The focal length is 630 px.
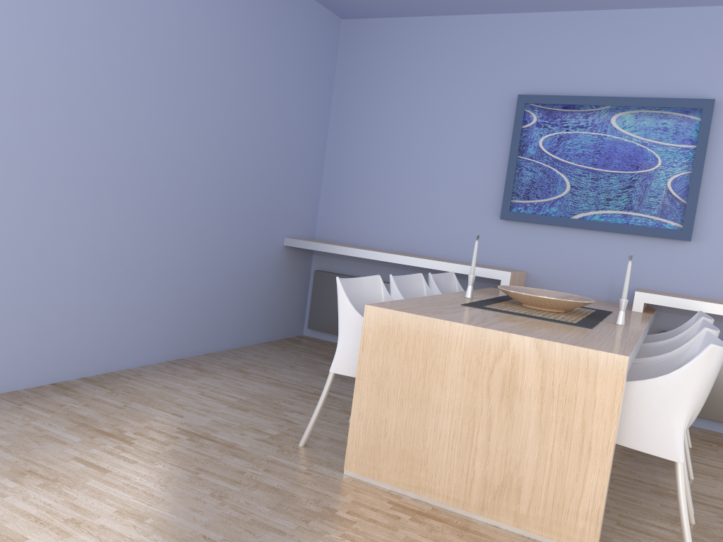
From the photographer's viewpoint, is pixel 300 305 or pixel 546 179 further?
pixel 300 305

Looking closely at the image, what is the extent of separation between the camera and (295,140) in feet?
16.1

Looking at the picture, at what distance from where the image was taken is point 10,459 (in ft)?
7.71

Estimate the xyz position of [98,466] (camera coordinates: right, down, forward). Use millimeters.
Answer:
(-1003, 745, 2388)

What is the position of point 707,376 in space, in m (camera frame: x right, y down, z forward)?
(1.21, 0.37, 2.18)

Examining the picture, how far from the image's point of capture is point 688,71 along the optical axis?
4.07 m

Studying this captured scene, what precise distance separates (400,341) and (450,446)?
1.44 ft

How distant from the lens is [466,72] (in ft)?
15.6

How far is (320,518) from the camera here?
2.20 meters

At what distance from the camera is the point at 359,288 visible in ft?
10.1

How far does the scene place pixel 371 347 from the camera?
8.34 ft

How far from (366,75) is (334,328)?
211cm

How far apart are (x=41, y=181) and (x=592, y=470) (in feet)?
9.08

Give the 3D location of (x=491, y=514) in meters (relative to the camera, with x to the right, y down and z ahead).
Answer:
(0.48, 0.90, 2.32)

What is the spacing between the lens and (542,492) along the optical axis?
2.23 metres

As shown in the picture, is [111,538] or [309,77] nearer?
[111,538]

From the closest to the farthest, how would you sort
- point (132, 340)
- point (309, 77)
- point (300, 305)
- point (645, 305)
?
point (132, 340), point (645, 305), point (309, 77), point (300, 305)

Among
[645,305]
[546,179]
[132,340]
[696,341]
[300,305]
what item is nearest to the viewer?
[696,341]

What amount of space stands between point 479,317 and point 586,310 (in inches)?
44.6

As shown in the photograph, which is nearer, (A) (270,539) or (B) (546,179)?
(A) (270,539)

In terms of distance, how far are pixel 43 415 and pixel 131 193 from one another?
132 centimetres

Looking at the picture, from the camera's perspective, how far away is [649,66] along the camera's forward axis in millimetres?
4177

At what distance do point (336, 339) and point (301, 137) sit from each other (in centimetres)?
169
